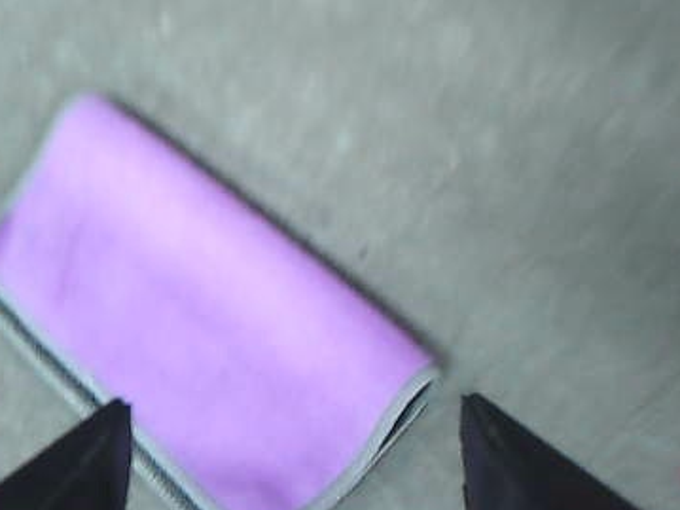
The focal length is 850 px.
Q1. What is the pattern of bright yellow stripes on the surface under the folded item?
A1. There are no yellow stripes; the surface is plain grey.

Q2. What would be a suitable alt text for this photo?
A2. A folded purple cloth with grey edging lies on a grey surface between two dark gripper fingers.

Q3. How far away from the viewer does the point at (x=203, y=327) sit? (in inches) Leave out the unit.
A3. 15.7

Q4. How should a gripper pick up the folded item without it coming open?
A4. Pinch all of its layers together and lift gently so that it stays folded.

